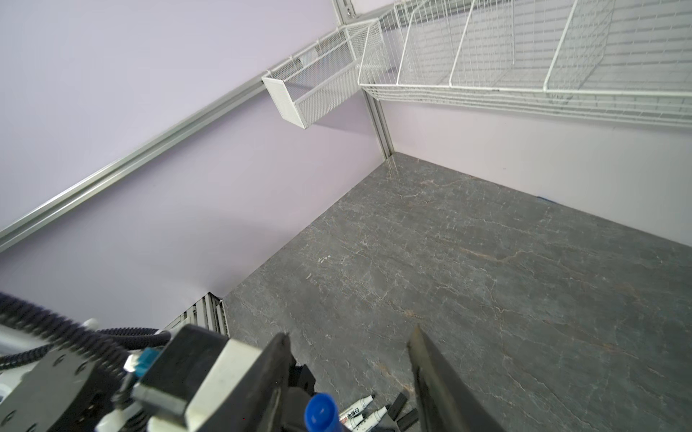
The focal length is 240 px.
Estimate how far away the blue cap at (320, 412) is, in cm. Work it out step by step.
Actual span ≈ 1.5 cm
Edge pixels: (304, 412), (337, 412)
Apparent span = 337 - 304 = 33 px
Distance from the camera = focal length · actual span / apparent span = 240 · 1.5 / 33 = 10.9 cm
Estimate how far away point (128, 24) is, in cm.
45.4
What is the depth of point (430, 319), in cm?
43.6
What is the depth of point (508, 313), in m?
0.397
